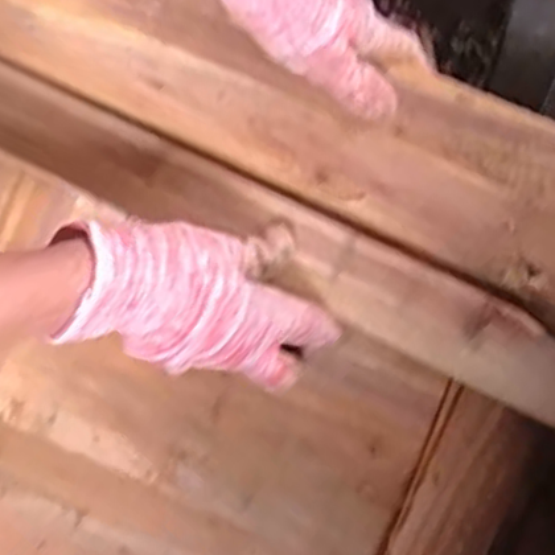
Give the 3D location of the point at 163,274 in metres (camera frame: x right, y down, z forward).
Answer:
(-0.058, -0.002, 0.440)

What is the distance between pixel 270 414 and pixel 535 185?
0.759 ft

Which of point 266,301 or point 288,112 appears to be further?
point 288,112

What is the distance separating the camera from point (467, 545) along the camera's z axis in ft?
1.76

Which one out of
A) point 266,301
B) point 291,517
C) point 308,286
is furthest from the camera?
point 291,517

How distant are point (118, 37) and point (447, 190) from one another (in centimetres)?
23.5

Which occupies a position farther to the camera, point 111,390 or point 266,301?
point 111,390

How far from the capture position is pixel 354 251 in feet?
1.71

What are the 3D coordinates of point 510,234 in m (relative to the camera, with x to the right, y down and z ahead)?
(0.143, -0.026, 0.516)

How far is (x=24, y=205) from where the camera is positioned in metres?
0.59

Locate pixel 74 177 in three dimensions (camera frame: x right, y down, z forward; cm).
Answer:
(-12.7, -6.3, 54.4)

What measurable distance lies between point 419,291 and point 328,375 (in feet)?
0.36

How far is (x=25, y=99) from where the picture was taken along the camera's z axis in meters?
0.56

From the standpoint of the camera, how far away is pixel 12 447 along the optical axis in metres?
0.59

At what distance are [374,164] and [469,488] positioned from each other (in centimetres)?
21.2

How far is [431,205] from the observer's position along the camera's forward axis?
1.707 feet

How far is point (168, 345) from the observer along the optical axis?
1.490ft

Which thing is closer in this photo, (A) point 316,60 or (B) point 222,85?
(A) point 316,60

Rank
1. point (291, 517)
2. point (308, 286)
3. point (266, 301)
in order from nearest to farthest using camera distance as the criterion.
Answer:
1. point (266, 301)
2. point (308, 286)
3. point (291, 517)

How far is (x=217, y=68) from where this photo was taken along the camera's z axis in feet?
1.80

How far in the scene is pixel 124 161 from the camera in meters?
0.54

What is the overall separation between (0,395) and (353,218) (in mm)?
273

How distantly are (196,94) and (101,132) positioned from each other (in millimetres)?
65
